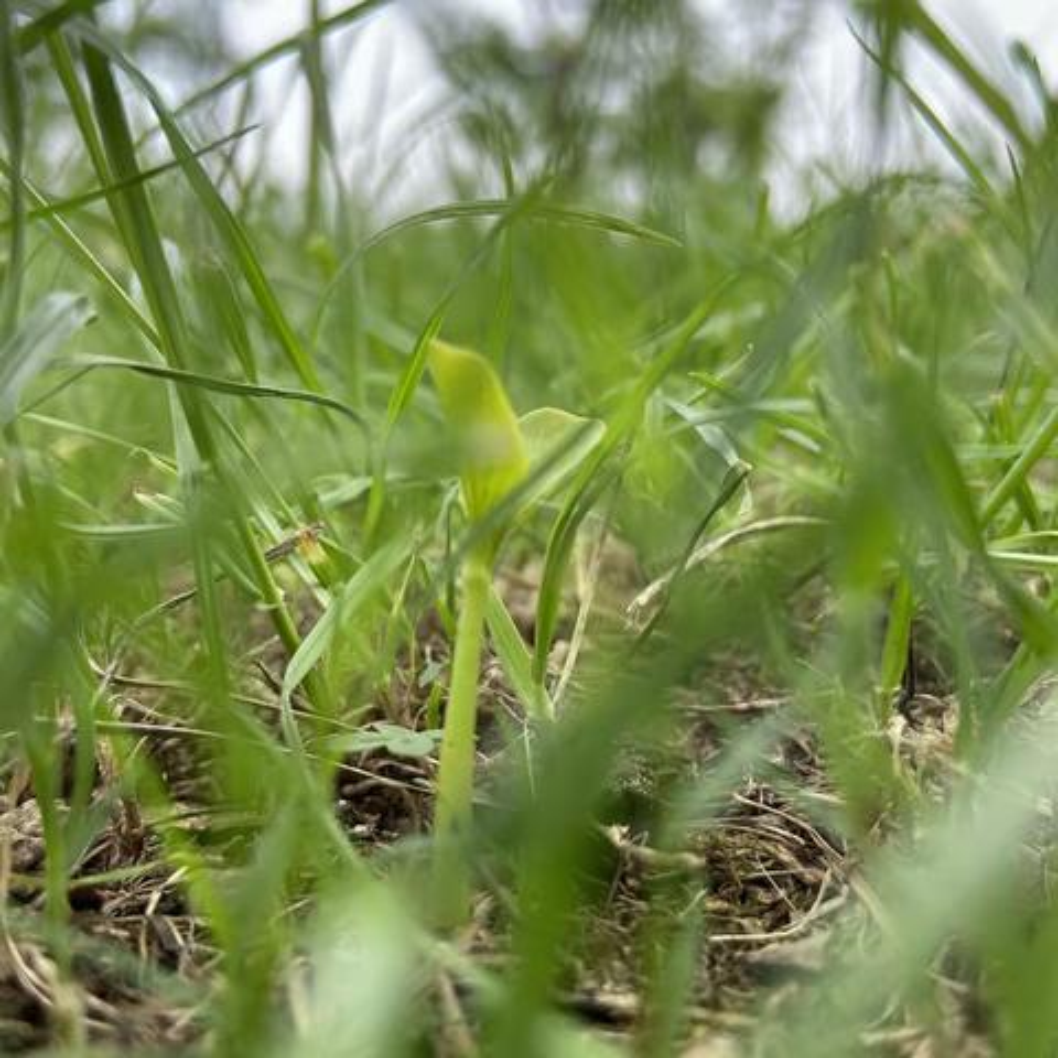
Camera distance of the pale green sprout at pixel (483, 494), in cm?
Approximately 23.1 cm.

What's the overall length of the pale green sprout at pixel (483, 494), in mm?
I'd say 60 mm.

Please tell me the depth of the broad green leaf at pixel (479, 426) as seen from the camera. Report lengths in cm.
22.3 cm, roughly.

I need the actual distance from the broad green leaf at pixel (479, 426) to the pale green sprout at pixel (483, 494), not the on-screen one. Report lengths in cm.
Roughly 1.1 cm in a straight line.

